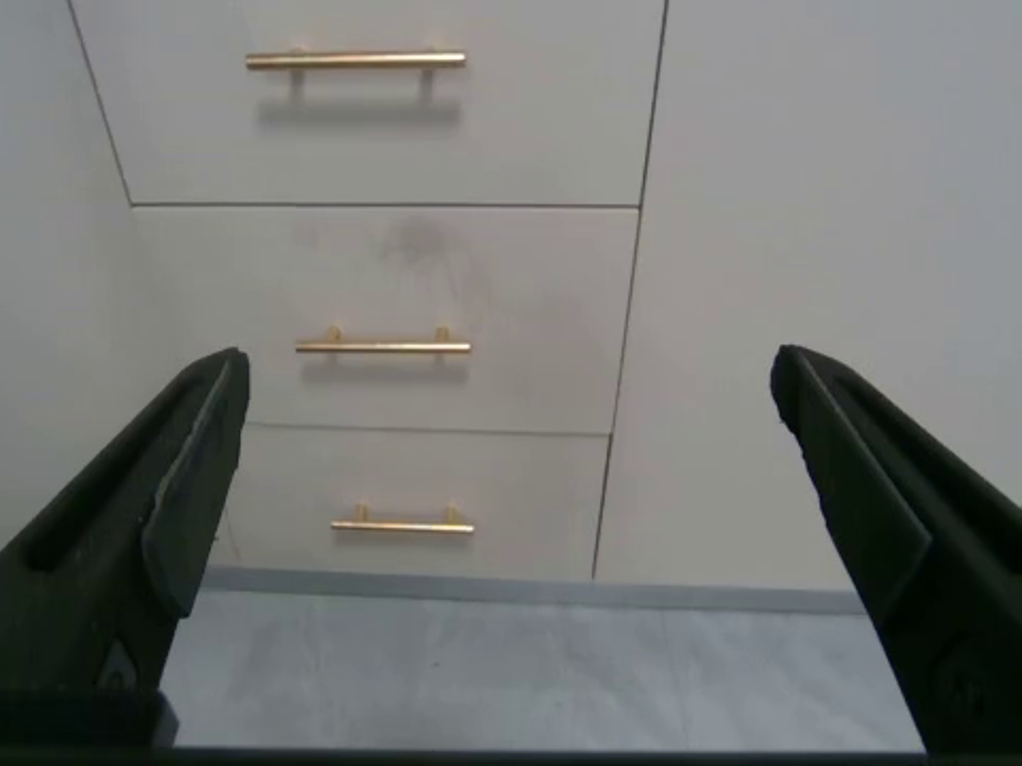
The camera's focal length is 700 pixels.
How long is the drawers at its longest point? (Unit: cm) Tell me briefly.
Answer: Taking its longest dimension, the drawers measures about 38.2 cm.
